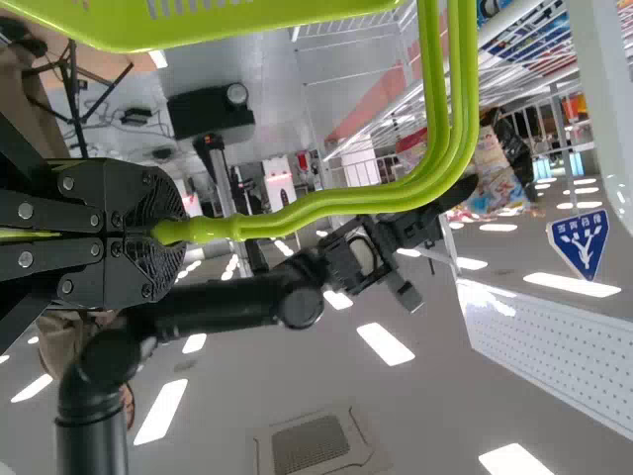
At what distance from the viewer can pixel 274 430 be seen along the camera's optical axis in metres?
3.04

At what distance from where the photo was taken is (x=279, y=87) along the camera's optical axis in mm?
3292

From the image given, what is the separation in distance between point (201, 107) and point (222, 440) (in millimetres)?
2625

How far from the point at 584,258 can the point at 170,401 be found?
3.98 meters

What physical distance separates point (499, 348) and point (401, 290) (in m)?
0.37

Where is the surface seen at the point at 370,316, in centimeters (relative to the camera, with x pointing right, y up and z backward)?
(71.5, -108.1, -509.4)

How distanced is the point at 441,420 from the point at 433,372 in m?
0.67

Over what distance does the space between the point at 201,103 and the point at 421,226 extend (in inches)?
103.71

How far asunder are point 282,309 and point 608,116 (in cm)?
42.5

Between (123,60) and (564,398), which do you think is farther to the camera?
(123,60)

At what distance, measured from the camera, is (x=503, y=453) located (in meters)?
2.26

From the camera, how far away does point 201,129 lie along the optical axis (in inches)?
111.51

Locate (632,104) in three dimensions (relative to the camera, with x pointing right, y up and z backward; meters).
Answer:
(0.171, 0.070, -0.207)

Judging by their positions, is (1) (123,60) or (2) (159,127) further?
(2) (159,127)

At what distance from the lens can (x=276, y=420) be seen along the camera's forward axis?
324.5 centimetres

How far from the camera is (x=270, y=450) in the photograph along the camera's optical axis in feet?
9.19

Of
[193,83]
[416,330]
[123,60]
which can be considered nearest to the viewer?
[123,60]

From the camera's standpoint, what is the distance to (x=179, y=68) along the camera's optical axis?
7.904 ft

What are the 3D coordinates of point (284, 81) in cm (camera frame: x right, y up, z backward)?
(-25.8, 125.0, -318.4)

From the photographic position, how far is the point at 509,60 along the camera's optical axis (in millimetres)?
528

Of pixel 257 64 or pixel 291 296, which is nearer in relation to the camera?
pixel 291 296

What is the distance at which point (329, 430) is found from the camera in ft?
9.42

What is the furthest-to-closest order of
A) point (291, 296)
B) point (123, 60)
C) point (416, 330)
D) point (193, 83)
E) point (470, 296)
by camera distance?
point (416, 330)
point (193, 83)
point (123, 60)
point (470, 296)
point (291, 296)
